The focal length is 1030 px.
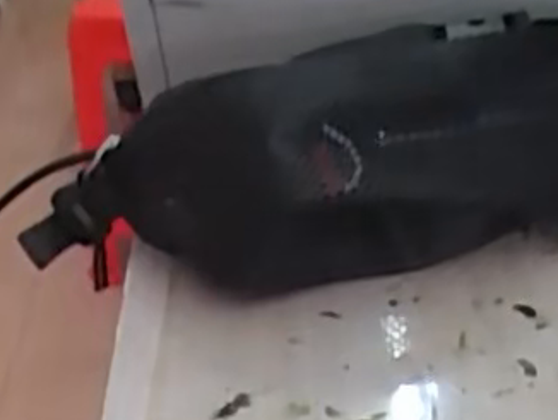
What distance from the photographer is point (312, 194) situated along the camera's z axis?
0.441 m

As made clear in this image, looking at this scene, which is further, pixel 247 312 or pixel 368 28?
pixel 368 28

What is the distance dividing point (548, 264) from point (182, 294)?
168mm

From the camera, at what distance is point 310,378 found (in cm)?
42.8

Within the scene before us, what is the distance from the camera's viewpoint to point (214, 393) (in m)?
0.426

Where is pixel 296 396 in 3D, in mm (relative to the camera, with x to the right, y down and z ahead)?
(7, 75, 417)

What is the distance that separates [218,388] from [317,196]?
90 millimetres

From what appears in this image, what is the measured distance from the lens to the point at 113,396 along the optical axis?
16.55 inches

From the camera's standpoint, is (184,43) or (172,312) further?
(184,43)

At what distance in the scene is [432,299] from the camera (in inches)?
17.96

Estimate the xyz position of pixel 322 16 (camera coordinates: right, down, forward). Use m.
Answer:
(0.023, -0.101, 0.533)

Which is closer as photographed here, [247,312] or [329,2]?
[247,312]

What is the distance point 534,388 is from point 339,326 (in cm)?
9.2

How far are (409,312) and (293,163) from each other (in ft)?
0.271

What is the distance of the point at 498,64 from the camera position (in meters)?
0.458

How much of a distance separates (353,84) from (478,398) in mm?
143

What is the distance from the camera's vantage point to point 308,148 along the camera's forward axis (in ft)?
1.453

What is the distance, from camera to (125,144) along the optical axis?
0.506m

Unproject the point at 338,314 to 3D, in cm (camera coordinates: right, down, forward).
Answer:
(2.6, 4.6, 45.8)

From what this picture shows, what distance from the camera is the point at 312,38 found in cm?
54.5
